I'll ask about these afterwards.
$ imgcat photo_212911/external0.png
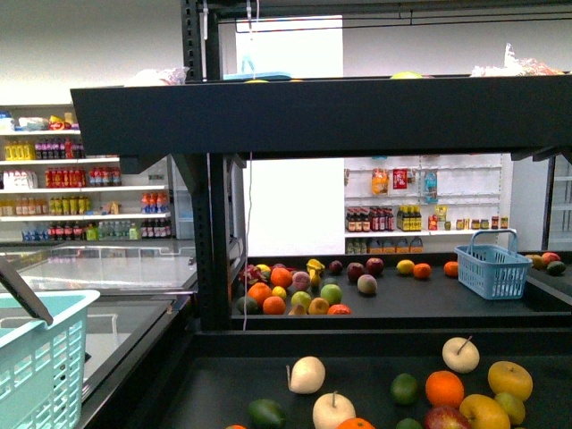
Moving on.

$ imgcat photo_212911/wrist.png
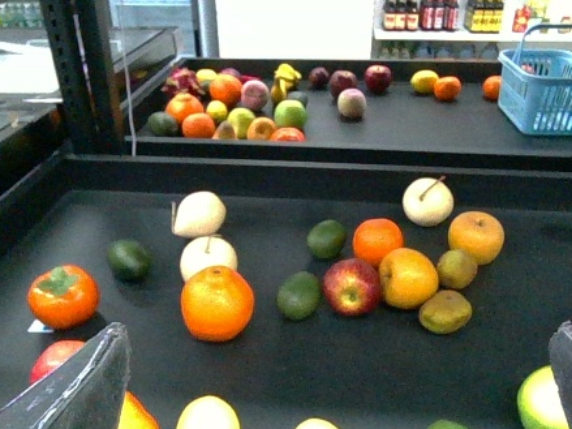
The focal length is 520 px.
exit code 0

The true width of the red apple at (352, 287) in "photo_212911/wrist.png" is 0.08 m.
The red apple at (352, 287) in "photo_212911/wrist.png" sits 0.73 m from the camera.
